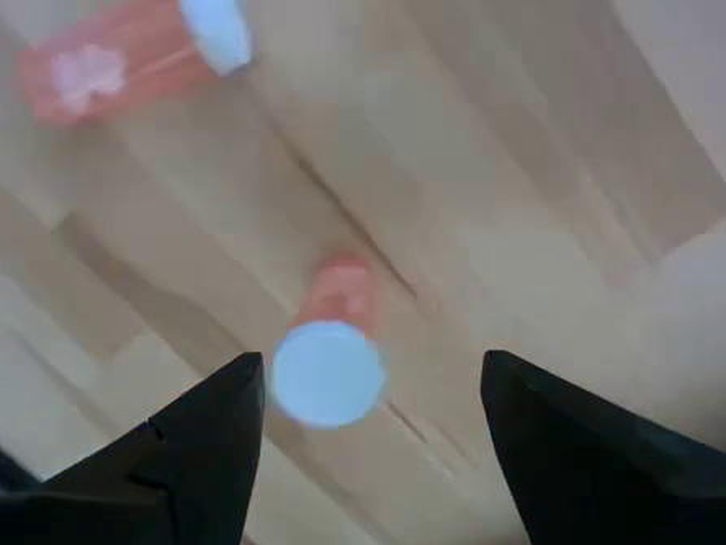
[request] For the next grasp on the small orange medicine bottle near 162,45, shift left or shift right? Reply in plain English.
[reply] In the photo, the small orange medicine bottle near 162,45 is found to the left of the gripper.
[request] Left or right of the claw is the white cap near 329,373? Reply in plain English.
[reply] Aligning the TCP with the white cap near 329,373 requires a shift to the left.
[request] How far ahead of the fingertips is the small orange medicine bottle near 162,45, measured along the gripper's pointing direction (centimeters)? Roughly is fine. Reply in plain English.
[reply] Along the tool axis, the small orange medicine bottle near 162,45 sits beyond the tool tip by 8 cm.
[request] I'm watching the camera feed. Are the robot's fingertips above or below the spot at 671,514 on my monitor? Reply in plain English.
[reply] The robot's fingertips appear above the spot at 671,514 in the image.
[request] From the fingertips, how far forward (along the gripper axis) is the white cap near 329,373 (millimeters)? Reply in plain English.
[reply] In the gripper's forward direction, the gap from the tips to the white cap near 329,373 measures 15 mm.
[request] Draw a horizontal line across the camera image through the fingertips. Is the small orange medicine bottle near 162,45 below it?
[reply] No.
